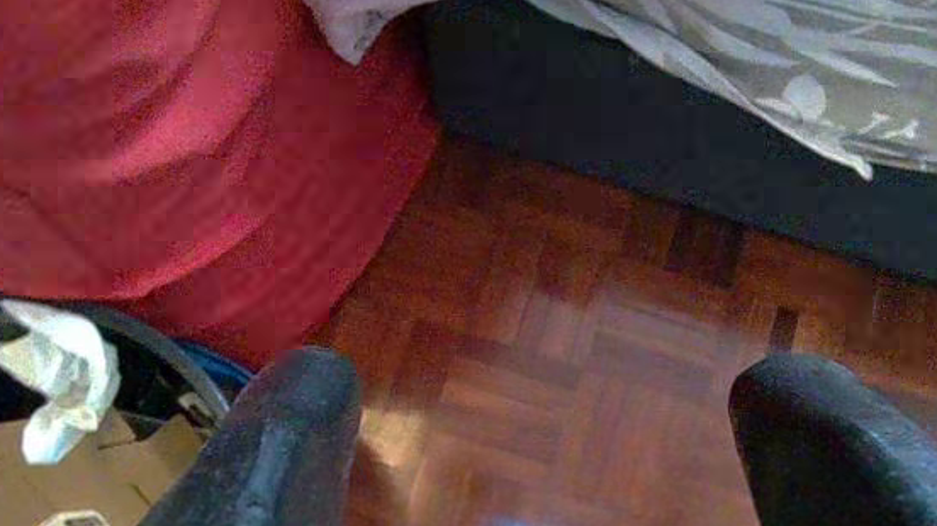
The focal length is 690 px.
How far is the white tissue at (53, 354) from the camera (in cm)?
39.7
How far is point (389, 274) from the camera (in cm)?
72.6
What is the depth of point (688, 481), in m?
0.684
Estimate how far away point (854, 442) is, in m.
0.073
